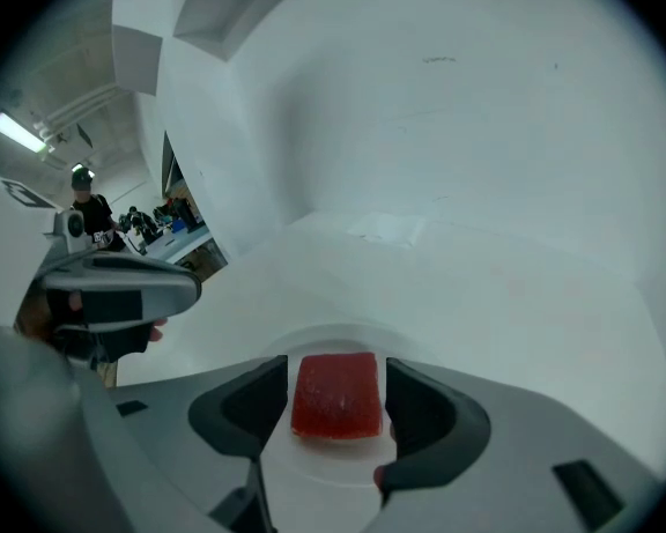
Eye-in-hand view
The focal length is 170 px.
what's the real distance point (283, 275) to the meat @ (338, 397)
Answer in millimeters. Roughly 239 mm in a straight line.
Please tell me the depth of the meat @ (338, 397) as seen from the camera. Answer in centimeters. The camera is 7.9 cm from the meat @ (338, 397).
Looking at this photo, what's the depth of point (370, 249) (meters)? I'd estimate 0.290 m.
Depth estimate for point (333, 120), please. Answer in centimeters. I'd estimate 30.4 cm.
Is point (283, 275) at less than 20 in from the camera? yes
